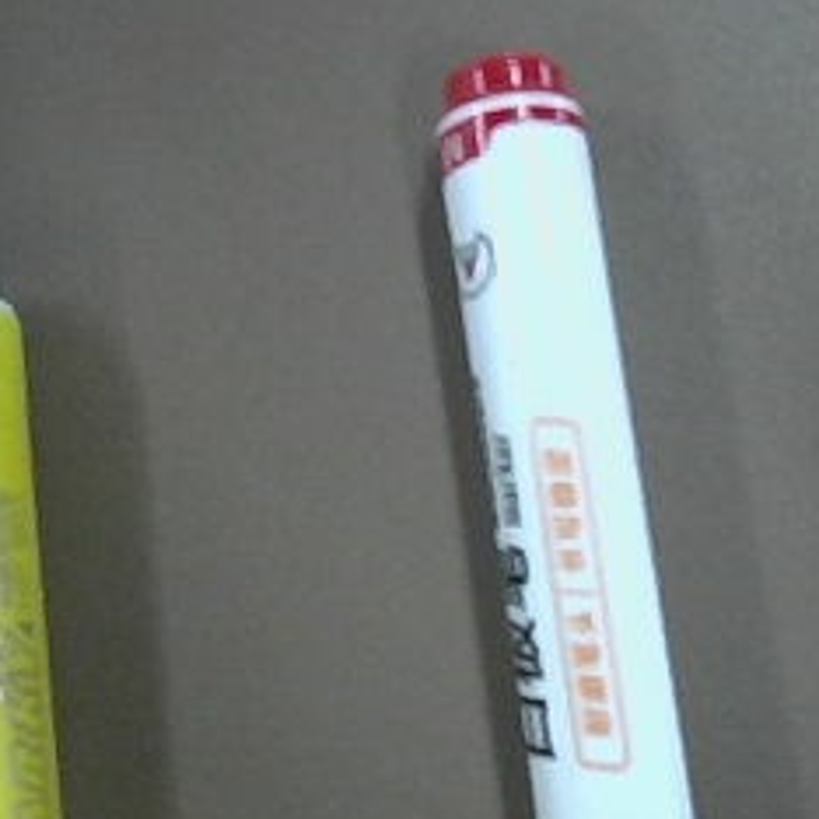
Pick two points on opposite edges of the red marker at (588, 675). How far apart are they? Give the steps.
Real span ≈ 1.5 cm
Edges: (517, 687), (666, 664)
Span in the image = √((666 - 517)² + (687 - 664)²) = 151 px
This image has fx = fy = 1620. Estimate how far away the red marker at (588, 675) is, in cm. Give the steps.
Distance from the camera = focal length · real span / span in the image = 1620 · 1.5 / 151 = 16.1 cm
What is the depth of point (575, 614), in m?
0.16
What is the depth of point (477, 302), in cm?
16.3
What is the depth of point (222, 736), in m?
0.17
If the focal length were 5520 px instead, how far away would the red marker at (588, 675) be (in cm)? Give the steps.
Distance from the camera = focal length · real span / span in the image = 5520 · 1.5 / 151 = 54.8 cm
